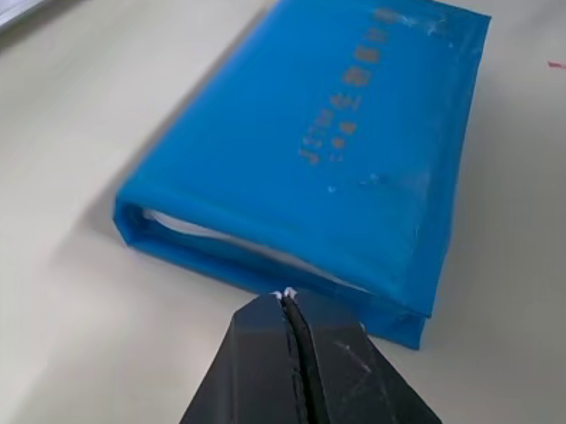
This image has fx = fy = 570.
the depth at the surface at (20, 287)? Reply in plain English.
Close to 13.6 cm.
farther from camera: the surface at (99, 336) than the surface at (288, 80)?
No.
Find the distance between the surface at (173, 156) and the camera. Reply in plain English.
Maybe 14.4 cm.
The surface at (99, 336) from the surface at (9, 370), distance? Reply in plain English.
approx 2.2 cm
Which one's further back, the surface at (406, 79) or the surface at (20, 410)? Reply in plain English.
Looks like the surface at (406, 79).
Now find how far the surface at (20, 287) is from the surface at (173, 156). Reply in plain English.
Best guess: 5.1 cm.
Please report the distance between the lens and the surface at (9, 370). Reply in plain English.
It's about 12.0 cm away.
